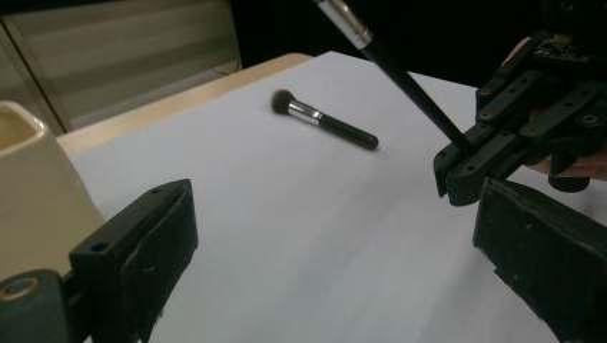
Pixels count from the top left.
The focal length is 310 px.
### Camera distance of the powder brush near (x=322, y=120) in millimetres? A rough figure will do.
The powder brush near (x=322, y=120) sits about 379 millimeters away.

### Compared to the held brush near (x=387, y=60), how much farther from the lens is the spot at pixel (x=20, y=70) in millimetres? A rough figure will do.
The spot at pixel (x=20, y=70) is farther by 993 millimeters.

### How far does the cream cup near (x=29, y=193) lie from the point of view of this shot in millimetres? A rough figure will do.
The camera is 175 millimeters from the cream cup near (x=29, y=193).

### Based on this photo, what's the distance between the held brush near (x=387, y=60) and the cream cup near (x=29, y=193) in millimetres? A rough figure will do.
Best guess: 203 millimeters.

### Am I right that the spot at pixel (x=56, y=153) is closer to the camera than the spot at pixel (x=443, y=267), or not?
Yes

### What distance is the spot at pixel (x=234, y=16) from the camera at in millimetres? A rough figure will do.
About 1267 millimeters from the camera.

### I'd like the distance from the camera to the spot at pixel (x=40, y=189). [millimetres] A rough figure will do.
Looks like 178 millimeters.

